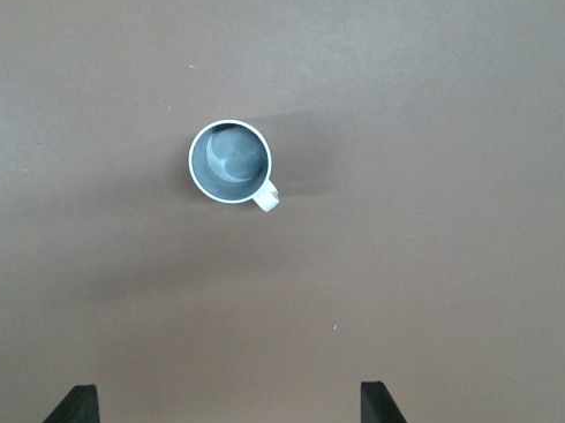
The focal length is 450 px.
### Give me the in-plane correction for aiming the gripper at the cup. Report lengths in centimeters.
left by 2.4 and up by 10.4

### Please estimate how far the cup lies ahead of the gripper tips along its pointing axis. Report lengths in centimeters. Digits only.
39.0

